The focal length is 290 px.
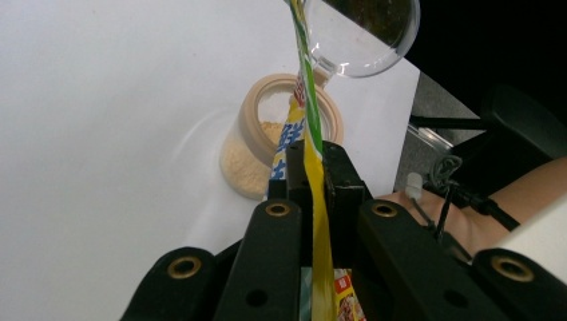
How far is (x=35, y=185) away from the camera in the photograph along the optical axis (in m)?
0.22

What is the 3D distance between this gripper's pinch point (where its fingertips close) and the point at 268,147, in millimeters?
88

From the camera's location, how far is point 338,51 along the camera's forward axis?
0.718 feet

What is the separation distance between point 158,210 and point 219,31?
0.714 feet

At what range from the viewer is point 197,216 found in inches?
10.03

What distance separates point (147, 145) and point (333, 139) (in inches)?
6.50

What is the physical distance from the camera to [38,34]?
259mm

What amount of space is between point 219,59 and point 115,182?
17.0 centimetres

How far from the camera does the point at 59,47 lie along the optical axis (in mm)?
262

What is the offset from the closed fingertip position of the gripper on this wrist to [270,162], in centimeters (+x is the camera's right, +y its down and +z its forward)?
(-1.9, -0.1, 8.9)

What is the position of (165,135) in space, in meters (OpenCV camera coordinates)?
(-0.110, -0.023, 0.270)

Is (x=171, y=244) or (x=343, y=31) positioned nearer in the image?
(x=343, y=31)

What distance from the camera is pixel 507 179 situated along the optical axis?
1.299ft

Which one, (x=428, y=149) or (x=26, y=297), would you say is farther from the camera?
(x=428, y=149)

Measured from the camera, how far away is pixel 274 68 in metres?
0.35

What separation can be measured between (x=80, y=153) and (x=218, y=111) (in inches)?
4.96

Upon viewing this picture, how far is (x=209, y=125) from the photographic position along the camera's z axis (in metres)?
0.29

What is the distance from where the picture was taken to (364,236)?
7.1cm

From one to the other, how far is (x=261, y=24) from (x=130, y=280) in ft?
1.03

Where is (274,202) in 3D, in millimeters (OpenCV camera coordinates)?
(-2, 11, 78)

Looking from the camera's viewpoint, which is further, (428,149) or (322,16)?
(428,149)

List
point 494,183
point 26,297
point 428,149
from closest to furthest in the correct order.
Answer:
1. point 26,297
2. point 494,183
3. point 428,149

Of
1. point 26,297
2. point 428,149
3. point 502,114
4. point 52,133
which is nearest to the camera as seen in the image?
point 26,297

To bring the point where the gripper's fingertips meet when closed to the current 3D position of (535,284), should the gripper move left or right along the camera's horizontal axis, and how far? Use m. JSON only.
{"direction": "right", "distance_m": 0.037}

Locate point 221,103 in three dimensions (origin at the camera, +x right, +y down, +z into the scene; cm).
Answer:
(-6.5, -6.0, 30.5)

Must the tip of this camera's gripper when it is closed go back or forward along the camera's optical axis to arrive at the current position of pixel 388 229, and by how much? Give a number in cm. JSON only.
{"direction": "back", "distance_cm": 4.5}

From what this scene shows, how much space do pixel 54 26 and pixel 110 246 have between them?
0.21 m
